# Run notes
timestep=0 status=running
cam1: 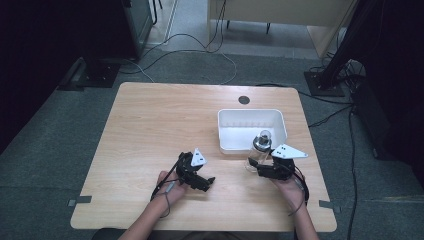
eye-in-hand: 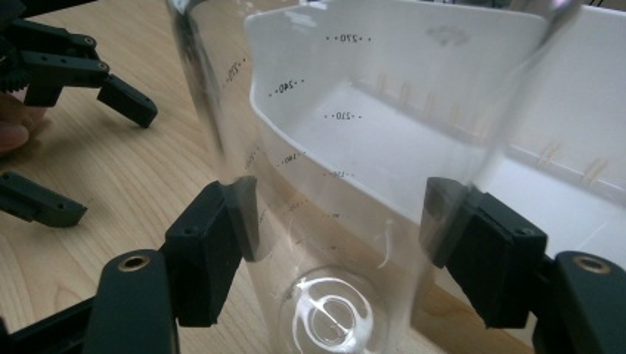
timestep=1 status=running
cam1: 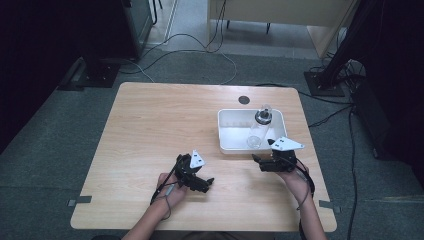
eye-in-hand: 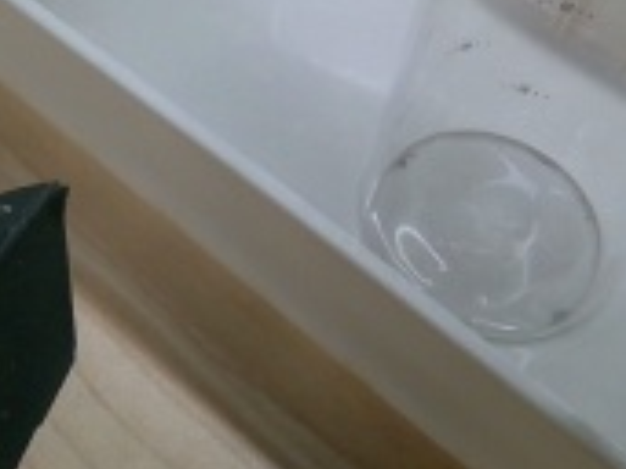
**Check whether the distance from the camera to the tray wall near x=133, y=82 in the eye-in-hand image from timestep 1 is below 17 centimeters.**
yes

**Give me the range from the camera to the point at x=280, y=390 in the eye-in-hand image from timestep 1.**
about 15.8 centimeters

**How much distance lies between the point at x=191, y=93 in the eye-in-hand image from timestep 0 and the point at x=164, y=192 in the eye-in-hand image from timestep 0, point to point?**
about 11.9 centimeters

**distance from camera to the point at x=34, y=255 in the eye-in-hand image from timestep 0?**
about 17.6 centimeters

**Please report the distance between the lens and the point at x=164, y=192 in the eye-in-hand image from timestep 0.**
about 20.6 centimeters

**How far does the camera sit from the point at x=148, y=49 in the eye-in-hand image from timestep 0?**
about 36.2 centimeters

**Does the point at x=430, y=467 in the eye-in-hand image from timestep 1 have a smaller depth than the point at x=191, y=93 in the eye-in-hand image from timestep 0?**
yes

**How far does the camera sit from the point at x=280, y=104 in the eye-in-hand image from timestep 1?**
about 19.9 centimeters

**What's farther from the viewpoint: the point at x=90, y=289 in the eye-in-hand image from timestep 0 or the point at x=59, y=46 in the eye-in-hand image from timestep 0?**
the point at x=59, y=46 in the eye-in-hand image from timestep 0

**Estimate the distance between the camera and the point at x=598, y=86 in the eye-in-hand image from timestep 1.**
about 20.8 centimeters

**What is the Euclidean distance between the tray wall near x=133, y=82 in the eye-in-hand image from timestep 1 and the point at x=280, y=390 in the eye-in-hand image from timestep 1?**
about 6.6 centimeters

